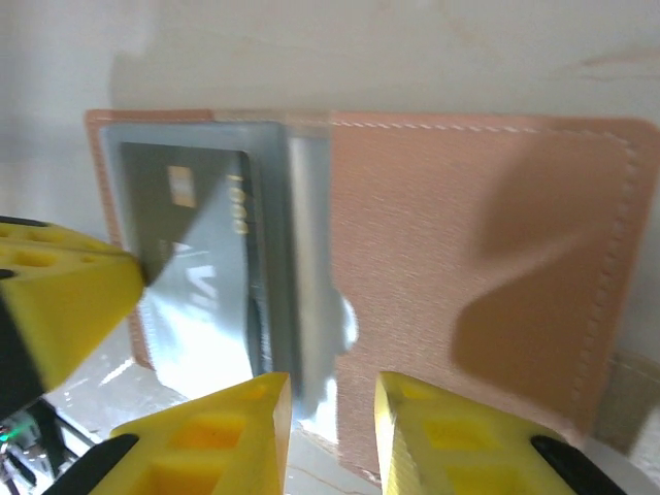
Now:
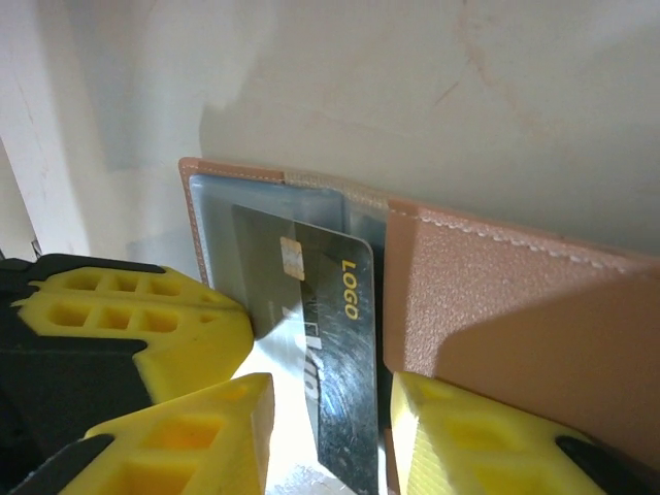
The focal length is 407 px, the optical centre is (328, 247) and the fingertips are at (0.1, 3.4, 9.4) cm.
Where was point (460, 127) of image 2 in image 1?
[396, 38]
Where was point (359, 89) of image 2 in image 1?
[294, 9]
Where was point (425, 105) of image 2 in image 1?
[362, 20]
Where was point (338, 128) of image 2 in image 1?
[273, 54]
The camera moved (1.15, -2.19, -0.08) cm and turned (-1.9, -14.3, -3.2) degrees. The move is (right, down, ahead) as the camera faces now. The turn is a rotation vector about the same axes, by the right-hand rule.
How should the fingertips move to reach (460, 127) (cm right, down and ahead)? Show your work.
In image 1: (396, 38)
Lens distortion: small
Without the rotation = (396, 38) rotated by (1.9, 14.3, 3.2) degrees = (523, 10)
Shift in y = 10 - 127 = -117 px
Pixels from centre = 10 - 247 = -237 px
Depth = (focal length * move down - pixels from centre * move ahead) / shift = (407 * (-2.19) - (-237) * (-0.08)) / (-117) = (-891.33 - 18.96) / (-117) = -910.29 / (-117) = 7.8 cm
Right of the camera = (x - centre x) * depth / focal length = (460 - 328) * 7.8 / 407 = 2.5 cm
Down from the camera = (y - centre y) * depth / focal length = (127 - 247) * 7.8 / 407 = -2.3 cm
From the fingertips = (right, down, depth) - fingertips = (2.5, -2.3, 7.8) - (0.1, 3.4, 9.4) = (2.4, -5.7, -1.6) cm
Between the fingers? no
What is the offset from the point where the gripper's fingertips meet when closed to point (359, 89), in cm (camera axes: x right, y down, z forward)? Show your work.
In image 1: (294, 9)
Lens distortion: small
Without the rotation = (294, 9) rotated by (1.9, 14.3, 3.2) degrees = (411, -12)
Shift in y = -12 - 89 = -101 px
Pixels from centre = -12 - 247 = -259 px
Depth = (focal length * move down - pixels from centre * move ahead) / shift = (407 * (-2.19) - (-259) * (-0.08)) / (-101) = (-891.33 - 20.72) / (-101) = -912.05 / (-101) = 9.0 cm
Right of the camera = (x - centre x) * depth / focal length = (359 - 328) * 9.0 / 407 = 0.7 cm
Down from the camera = (y - centre y) * depth / focal length = (89 - 247) * 9.0 / 407 = -3.5 cm
From the fingertips = (right, down, depth) - fingertips = (0.7, -3.5, 9.0) - (0.1, 3.4, 9.4) = (0.6, -6.9, -0.4) cm
Between the fingers? no
